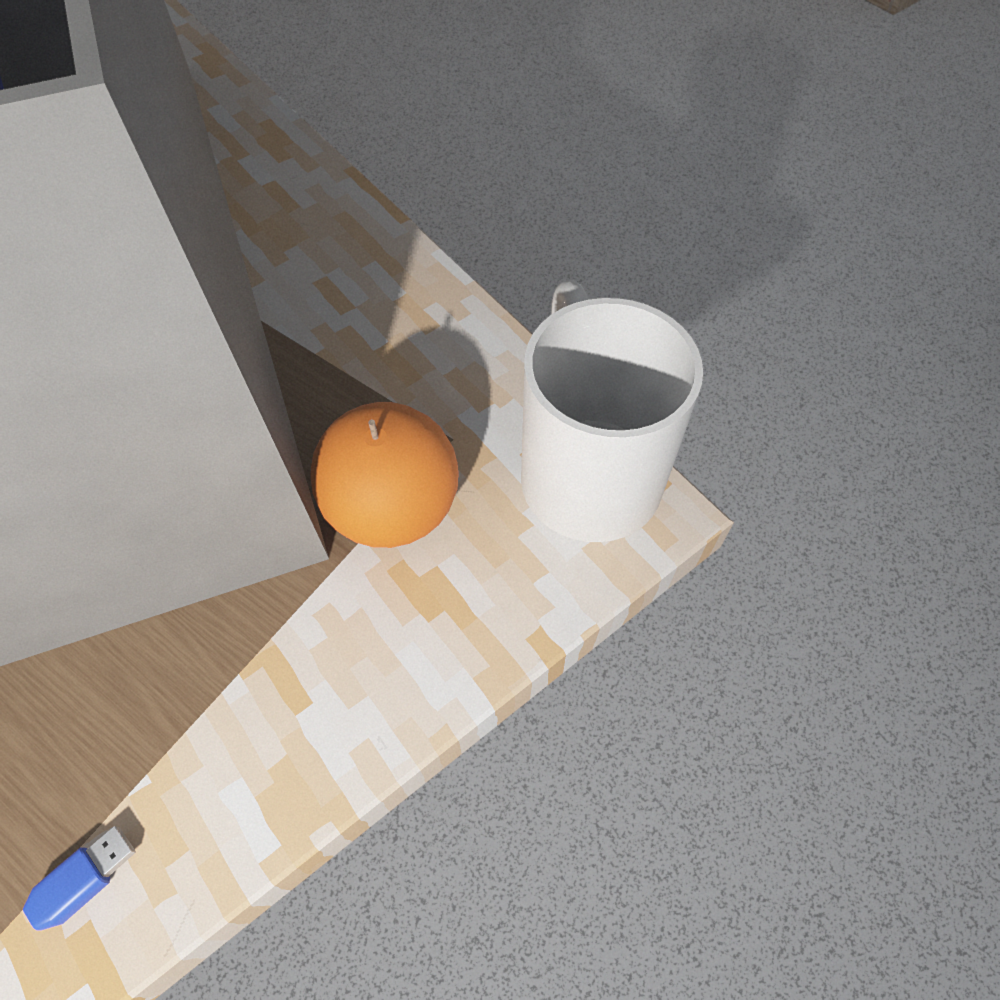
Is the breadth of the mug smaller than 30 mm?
No.
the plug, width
16 mm.
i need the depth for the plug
270 mm.
